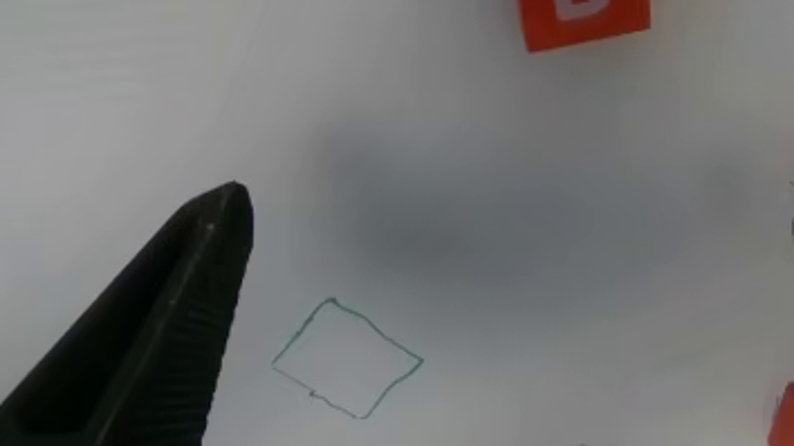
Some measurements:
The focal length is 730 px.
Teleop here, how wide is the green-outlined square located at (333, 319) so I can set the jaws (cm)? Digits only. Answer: 3.8
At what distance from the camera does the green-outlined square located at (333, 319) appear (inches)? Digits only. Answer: 9.1
